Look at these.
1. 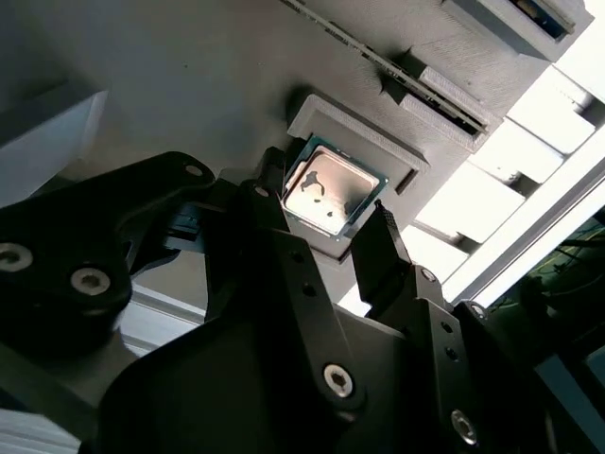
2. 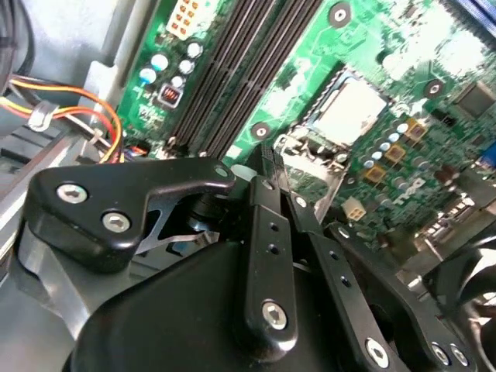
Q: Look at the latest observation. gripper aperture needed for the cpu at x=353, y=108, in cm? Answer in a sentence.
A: Side to side, the width of the cpu at x=353, y=108 is about 3.8 centimetres.
